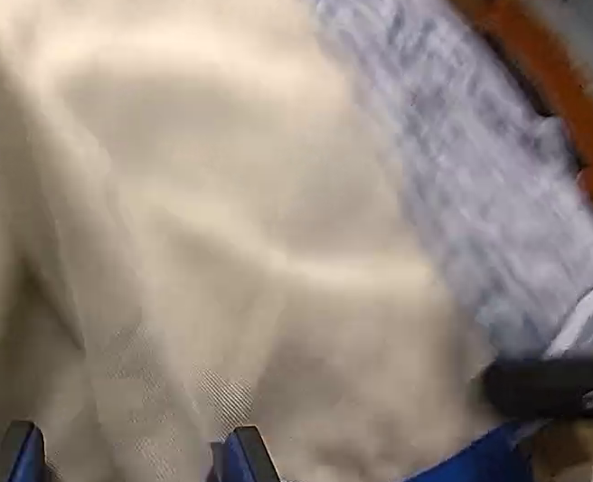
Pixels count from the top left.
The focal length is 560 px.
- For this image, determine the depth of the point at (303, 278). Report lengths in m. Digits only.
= 0.162
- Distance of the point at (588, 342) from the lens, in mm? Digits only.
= 297
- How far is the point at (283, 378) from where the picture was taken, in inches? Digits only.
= 5.7
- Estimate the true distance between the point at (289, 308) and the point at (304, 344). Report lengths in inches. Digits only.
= 0.4
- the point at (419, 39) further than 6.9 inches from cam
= Yes.
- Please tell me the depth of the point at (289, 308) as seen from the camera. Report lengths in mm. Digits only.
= 153
